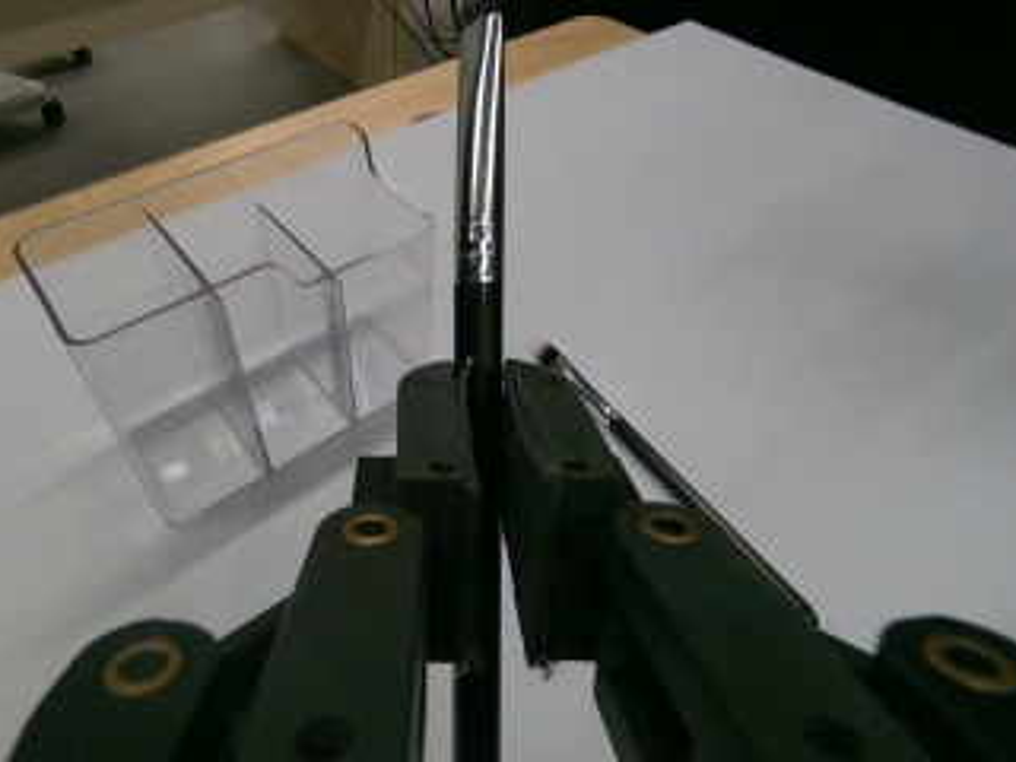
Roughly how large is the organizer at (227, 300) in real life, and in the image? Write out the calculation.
Physical size ~ 12.9 cm
Edge pixels: (90, 389), (429, 215)
Apparent size = sqrt((429 - 90)**2 + (389 - 215)**2) = 381 px
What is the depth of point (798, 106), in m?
0.476
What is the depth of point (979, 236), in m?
0.376
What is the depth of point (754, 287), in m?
0.352
